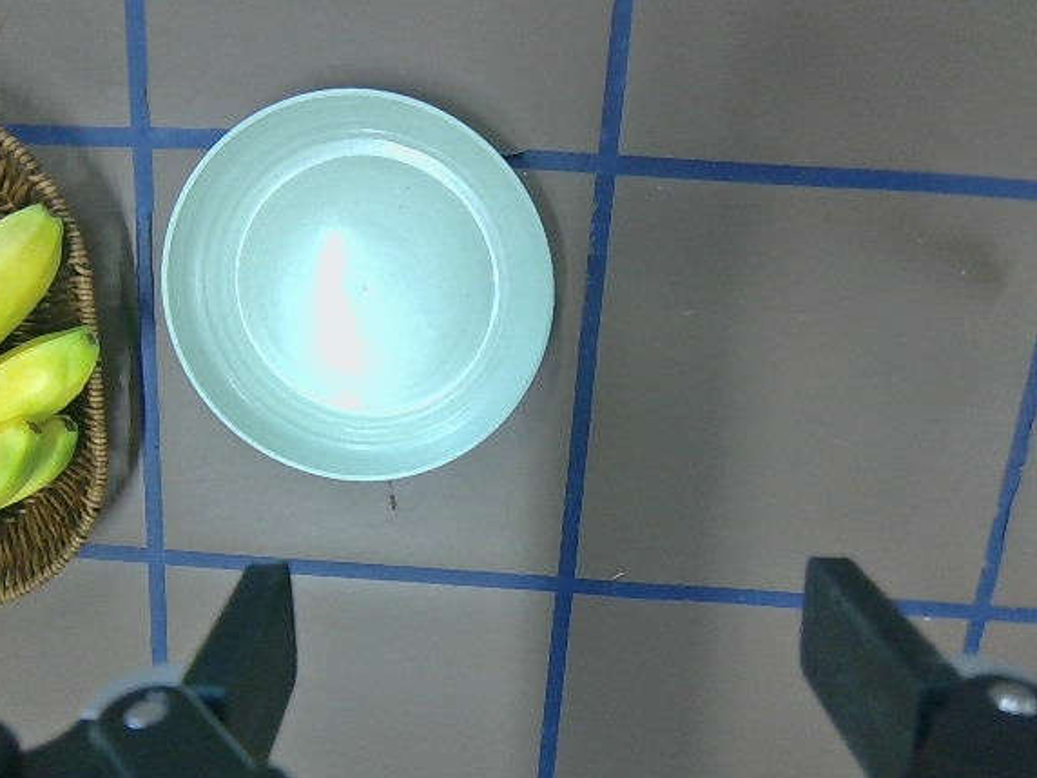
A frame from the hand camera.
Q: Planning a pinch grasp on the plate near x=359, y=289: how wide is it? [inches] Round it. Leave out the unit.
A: 8
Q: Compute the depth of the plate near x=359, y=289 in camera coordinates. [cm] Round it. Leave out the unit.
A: 44
